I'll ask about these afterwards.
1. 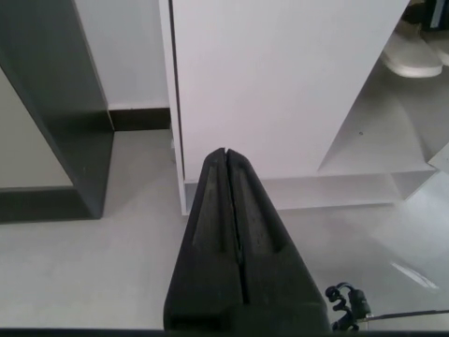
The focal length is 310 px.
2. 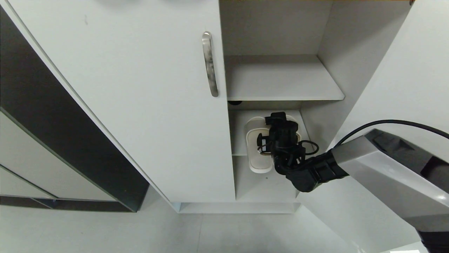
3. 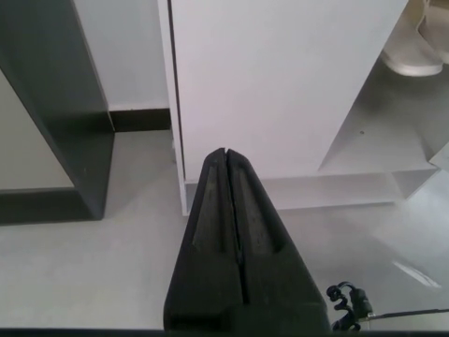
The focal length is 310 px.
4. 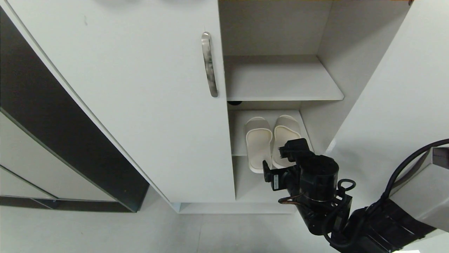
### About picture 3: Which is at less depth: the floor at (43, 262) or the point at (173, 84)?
the point at (173, 84)

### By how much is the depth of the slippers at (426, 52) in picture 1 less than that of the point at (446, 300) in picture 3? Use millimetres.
178 mm

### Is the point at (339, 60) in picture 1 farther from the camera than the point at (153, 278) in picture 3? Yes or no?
no

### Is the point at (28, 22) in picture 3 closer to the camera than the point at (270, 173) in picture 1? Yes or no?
yes

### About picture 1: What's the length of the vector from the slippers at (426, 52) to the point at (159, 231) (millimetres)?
523 mm

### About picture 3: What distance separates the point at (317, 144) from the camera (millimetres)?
487 mm

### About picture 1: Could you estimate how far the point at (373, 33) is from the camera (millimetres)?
339 mm

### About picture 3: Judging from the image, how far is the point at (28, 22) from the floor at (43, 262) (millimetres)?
432 mm

